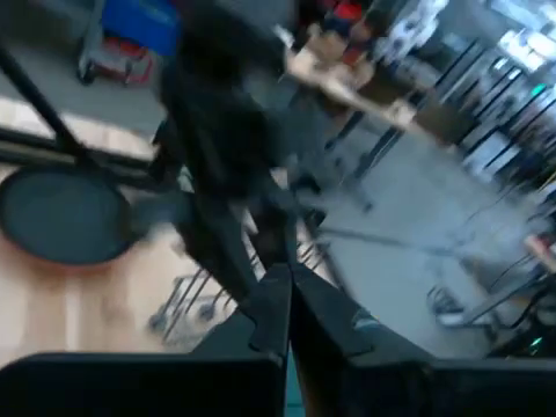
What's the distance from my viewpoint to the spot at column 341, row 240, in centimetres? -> 266.1 centimetres
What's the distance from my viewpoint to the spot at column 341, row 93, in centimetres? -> 240.5 centimetres
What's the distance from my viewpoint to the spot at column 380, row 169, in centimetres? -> 416.9 centimetres
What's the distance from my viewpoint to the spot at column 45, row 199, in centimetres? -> 52.5 centimetres
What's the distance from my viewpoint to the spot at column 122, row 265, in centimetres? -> 54.6 centimetres
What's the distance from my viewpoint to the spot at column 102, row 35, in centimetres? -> 224.3 centimetres
